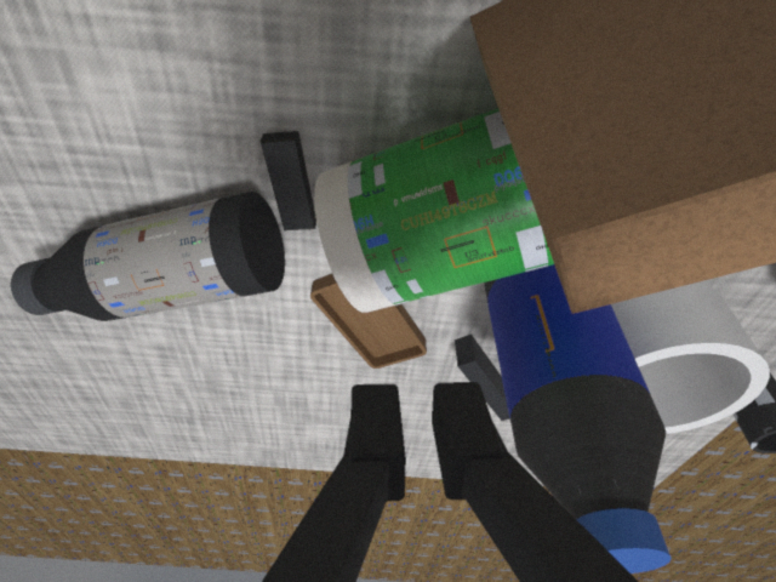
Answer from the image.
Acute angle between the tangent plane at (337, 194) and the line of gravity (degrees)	19
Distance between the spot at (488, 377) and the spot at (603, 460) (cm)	13
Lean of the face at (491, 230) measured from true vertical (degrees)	74
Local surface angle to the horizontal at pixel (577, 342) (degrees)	90
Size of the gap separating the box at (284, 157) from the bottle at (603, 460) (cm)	10
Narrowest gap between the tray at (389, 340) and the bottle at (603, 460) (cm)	5
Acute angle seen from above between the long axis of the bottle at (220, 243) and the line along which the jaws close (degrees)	15
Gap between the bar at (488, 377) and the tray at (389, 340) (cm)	2
